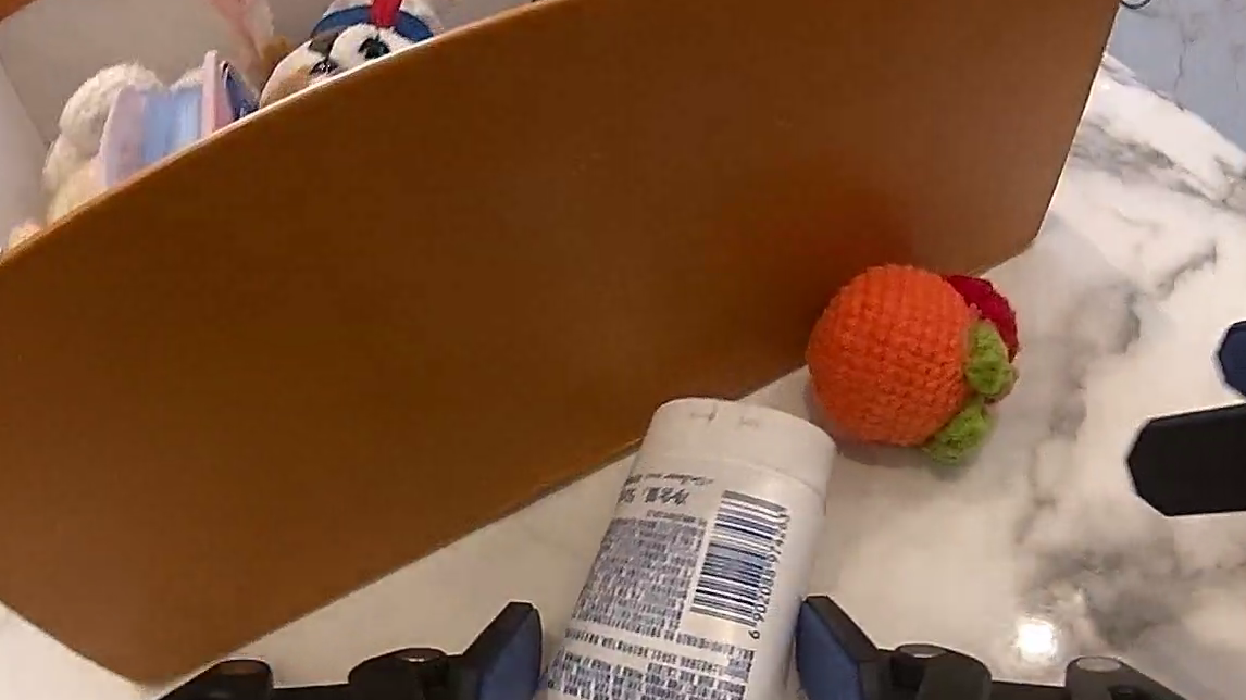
<question>Toward the barcode at pixel 743,558 in the image: is the orange box at pixel 497,309 moved up or down?</question>
<answer>Down.</answer>
<question>right or left: where does the barcode at pixel 743,558 have to go to get to the orange box at pixel 497,309?</question>
<answer>Left.</answer>
